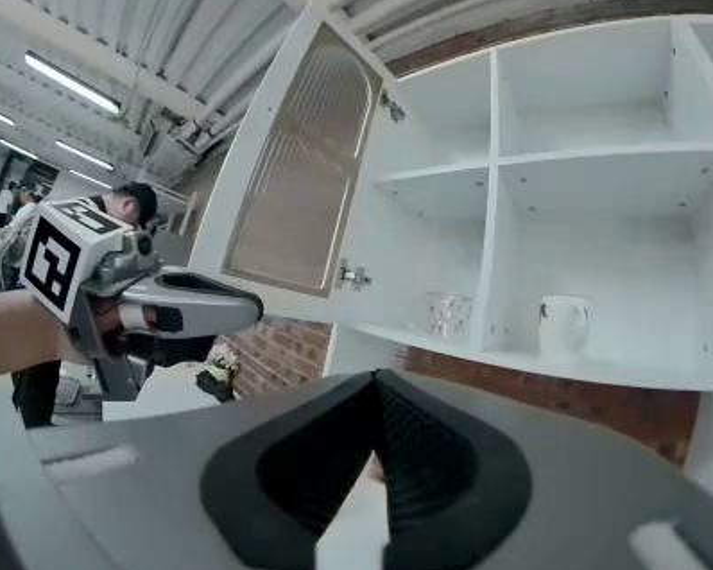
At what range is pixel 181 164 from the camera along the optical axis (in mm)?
3299

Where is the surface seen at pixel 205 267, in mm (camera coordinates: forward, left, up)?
(376, 221, 19)

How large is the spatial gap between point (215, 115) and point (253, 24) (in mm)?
865

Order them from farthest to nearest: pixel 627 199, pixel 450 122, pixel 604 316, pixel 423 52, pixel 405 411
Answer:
pixel 423 52, pixel 450 122, pixel 604 316, pixel 627 199, pixel 405 411

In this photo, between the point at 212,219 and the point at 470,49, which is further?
the point at 470,49

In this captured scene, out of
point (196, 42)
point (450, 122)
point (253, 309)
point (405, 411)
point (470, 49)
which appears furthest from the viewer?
point (196, 42)

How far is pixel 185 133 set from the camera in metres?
2.333

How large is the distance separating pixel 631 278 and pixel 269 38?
235.7 centimetres

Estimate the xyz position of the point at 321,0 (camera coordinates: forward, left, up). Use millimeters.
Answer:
(842, 194, 1283)

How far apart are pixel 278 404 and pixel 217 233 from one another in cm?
36.8

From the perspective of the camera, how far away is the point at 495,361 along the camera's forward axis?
35.8 cm

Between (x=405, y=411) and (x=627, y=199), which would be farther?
(x=627, y=199)

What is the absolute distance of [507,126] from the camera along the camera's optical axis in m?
0.457

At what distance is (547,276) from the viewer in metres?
0.523

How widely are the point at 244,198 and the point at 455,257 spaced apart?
0.520 meters

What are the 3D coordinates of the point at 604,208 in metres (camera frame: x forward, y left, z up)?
(0.421, -0.516, 0.139)

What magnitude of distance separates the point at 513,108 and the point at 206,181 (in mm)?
3094

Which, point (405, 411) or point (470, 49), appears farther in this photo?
point (470, 49)

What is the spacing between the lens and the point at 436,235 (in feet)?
2.378

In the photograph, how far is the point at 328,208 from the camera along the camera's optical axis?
514 mm

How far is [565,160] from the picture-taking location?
0.329 metres

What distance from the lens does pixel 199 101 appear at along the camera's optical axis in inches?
89.89

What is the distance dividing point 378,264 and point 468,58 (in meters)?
0.548
